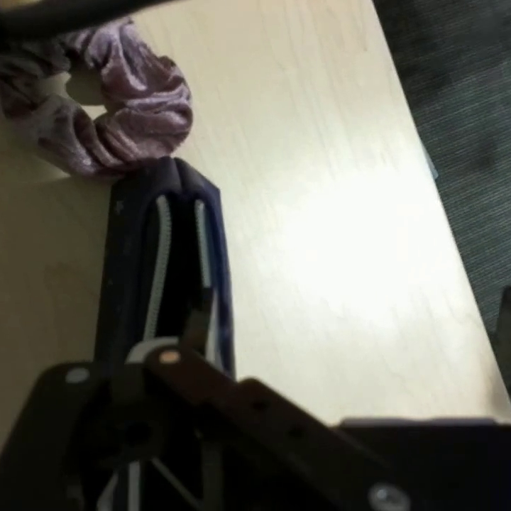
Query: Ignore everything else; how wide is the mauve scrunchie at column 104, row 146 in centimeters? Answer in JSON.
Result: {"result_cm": 8.8}
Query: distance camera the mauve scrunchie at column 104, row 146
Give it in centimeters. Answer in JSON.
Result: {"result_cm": 27.1}
